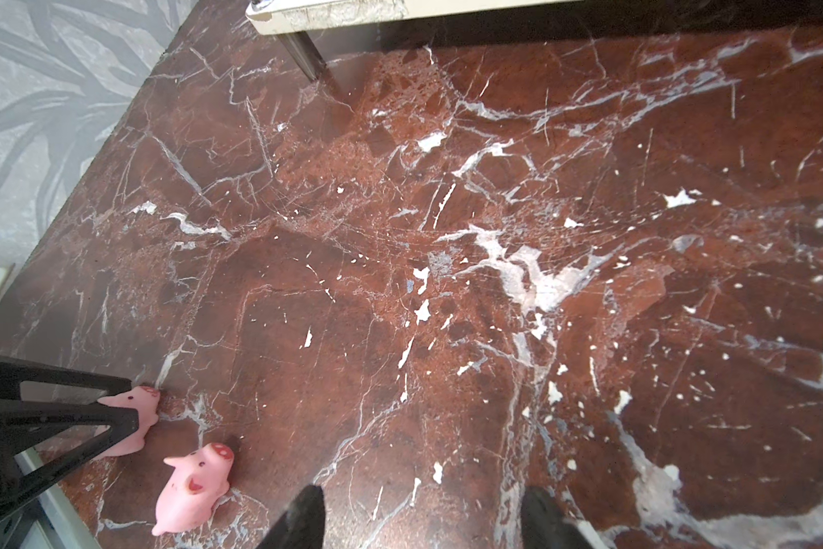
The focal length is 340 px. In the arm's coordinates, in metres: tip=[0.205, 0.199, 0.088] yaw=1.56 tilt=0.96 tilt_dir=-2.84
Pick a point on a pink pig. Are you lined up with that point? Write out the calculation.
Pink pig: pixel (196, 486)
Where the gripper would land if it went straight down: (482, 488)
Offset right in the picture ≈ -0.159 m
Offset up in the picture ≈ 0.001 m
Picture right, in the arm's axes = (cos(yaw), sin(yaw)) = (cos(1.56), sin(1.56)) = (0.011, 1.000)
Picture up, in the arm's axes = (-sin(yaw), cos(yaw)) = (-1.000, 0.011)
Move = offset right × picture right + offset up × picture up = -0.159 × (0.011, 1.000) + 0.001 × (-1.000, 0.011) = (-0.003, -0.159) m
Goal = tip + move = (0.205, 0.199) + (-0.003, -0.159) = (0.202, 0.040) m
Distance to move = √((-0.003)² + (-0.159)²) = 0.159 m
Lined up (within 0.02 m)? 0.159 ≥ 0.02, so no
